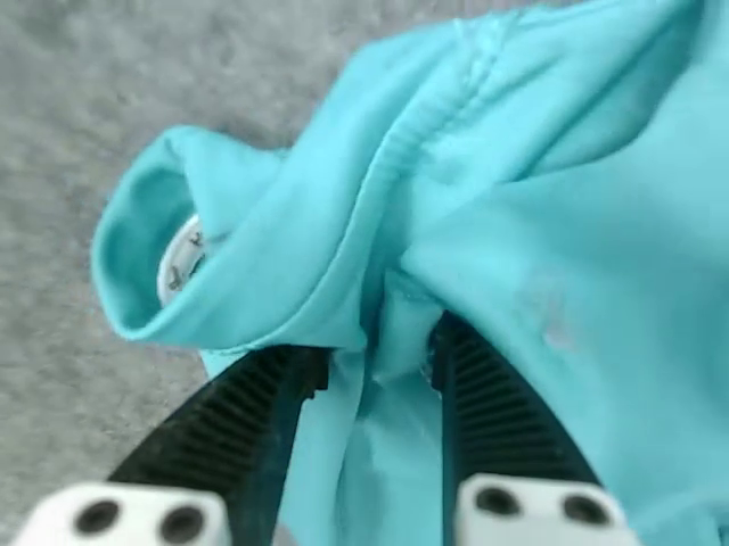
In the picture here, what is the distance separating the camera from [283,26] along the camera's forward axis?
0.101 metres

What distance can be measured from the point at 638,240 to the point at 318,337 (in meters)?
0.074

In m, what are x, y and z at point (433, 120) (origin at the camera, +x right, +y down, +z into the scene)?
(0.015, -0.029, 0.104)

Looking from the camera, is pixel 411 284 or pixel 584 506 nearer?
pixel 584 506

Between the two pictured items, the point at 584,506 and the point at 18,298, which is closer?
the point at 584,506

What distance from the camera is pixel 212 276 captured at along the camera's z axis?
0.353ft

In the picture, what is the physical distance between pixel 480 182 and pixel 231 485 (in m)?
0.075

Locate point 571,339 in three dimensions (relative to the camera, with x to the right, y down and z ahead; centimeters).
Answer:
(5.1, 1.8, 12.5)

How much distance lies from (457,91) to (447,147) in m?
0.011

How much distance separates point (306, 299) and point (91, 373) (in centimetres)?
7.5

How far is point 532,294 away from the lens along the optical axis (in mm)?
119

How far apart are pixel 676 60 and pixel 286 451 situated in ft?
0.352

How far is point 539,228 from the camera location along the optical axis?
11.3cm

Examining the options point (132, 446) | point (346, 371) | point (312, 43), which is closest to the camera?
point (312, 43)

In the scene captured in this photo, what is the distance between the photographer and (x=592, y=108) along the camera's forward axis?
10.4 cm

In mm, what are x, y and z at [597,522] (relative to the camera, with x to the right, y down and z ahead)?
(34, 36, 73)

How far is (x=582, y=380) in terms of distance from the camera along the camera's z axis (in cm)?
12.9

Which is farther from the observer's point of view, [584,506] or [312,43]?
[312,43]

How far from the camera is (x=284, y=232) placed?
4.25 inches

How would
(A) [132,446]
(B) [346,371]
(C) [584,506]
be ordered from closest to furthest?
1. (C) [584,506]
2. (B) [346,371]
3. (A) [132,446]

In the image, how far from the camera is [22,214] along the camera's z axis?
122mm

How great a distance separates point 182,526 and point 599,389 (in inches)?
4.01

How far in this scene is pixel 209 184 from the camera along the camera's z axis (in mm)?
107
